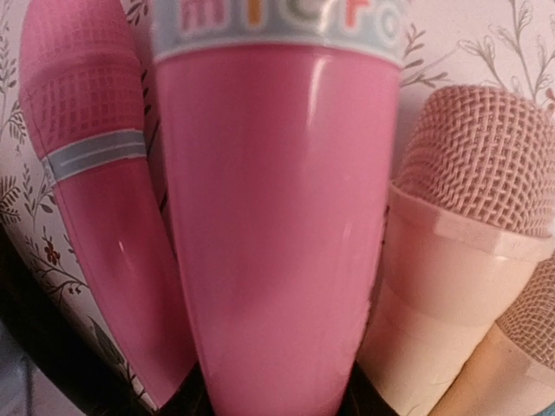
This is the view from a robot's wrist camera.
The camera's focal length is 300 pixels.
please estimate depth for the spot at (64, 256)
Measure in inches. 5.0 inches
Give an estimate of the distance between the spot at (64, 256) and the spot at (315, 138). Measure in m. 0.150 meters
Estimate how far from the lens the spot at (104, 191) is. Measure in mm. 76 millimeters
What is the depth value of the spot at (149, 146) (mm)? 105 millimeters
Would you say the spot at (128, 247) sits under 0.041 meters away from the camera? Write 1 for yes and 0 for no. 0
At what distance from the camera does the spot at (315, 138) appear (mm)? 41 millimeters
